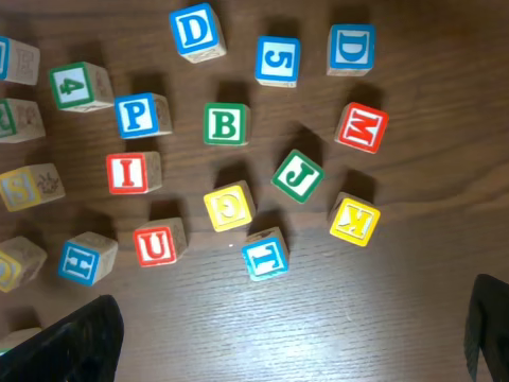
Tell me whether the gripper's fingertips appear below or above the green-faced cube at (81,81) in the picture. below
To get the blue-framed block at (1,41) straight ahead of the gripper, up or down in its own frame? up
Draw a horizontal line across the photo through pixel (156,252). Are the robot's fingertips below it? yes
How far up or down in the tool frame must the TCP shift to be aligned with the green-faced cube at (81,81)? up: 3.9 cm
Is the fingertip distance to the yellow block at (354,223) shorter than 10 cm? no
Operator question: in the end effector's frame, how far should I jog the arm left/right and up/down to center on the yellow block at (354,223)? right: 5.2 cm; down: 6.0 cm
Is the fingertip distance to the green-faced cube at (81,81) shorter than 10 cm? no
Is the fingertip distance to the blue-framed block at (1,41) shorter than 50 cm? yes
